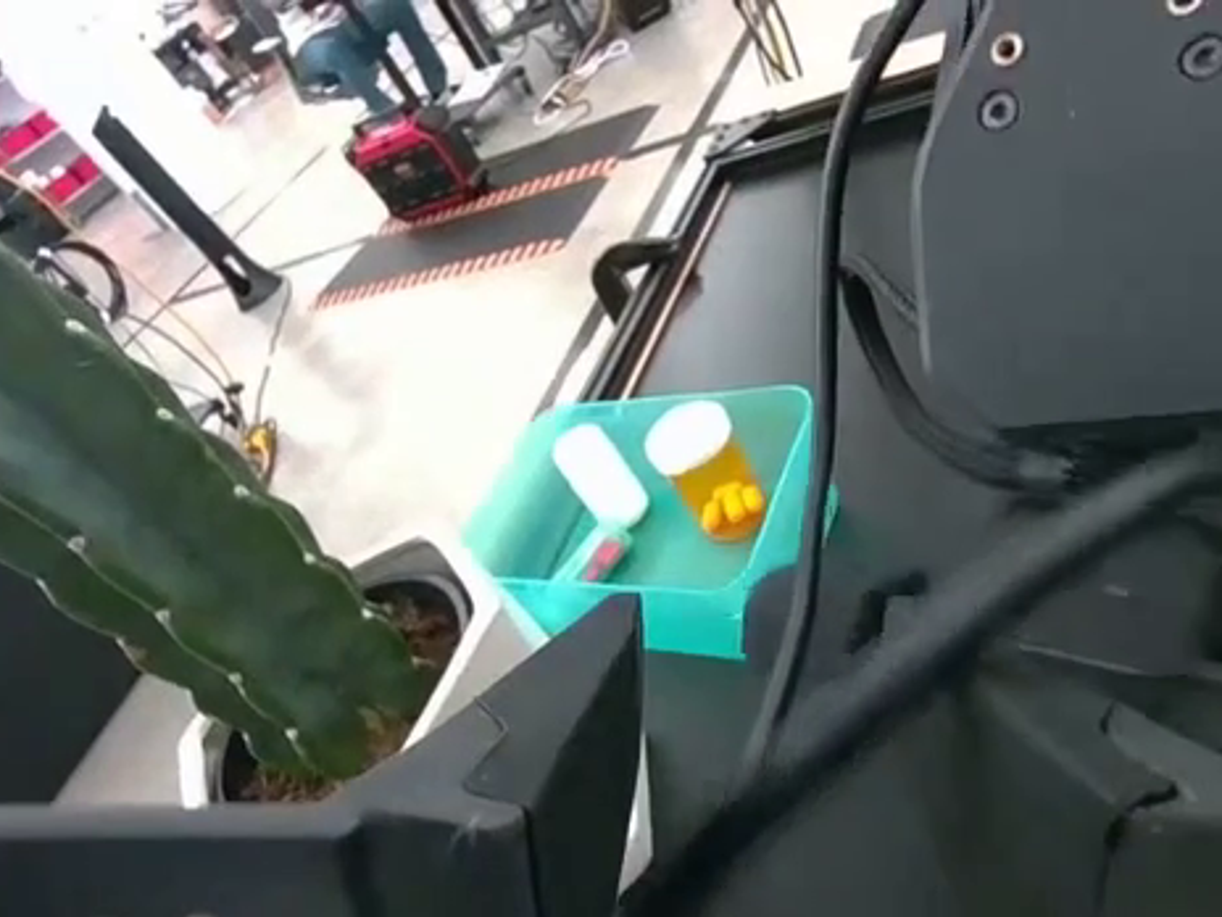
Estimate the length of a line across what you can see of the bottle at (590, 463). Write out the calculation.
True size: about 7.0 cm
Edge pixels: (567, 430), (634, 525)
Size in pixels = sqrt((634 - 567)^2 + (525 - 430)^2) = 116 px
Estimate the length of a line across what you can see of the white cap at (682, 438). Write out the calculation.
True size: about 4.7 cm
Edge pixels: (649, 455), (727, 416)
Size in pixels = sqrt((727 - 649)^2 + (455 - 416)^2) = 87 px
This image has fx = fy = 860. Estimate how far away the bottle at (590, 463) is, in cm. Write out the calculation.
Distance from the camera = focal length * true size / size in pixels = 860 * 7.0 / 116 = 51.9 cm
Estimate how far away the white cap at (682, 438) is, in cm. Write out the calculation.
Distance from the camera = focal length * true size / size in pixels = 860 * 4.7 / 87 = 46.5 cm
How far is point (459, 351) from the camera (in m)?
2.916
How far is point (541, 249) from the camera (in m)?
3.182
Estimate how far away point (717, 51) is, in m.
3.736
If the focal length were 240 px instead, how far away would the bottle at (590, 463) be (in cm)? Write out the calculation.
Distance from the camera = focal length * true size / size in pixels = 240 * 7.0 / 116 = 14.5 cm
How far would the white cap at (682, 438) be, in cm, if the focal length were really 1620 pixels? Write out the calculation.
Distance from the camera = focal length * true size / size in pixels = 1620 * 4.7 / 87 = 87.5 cm
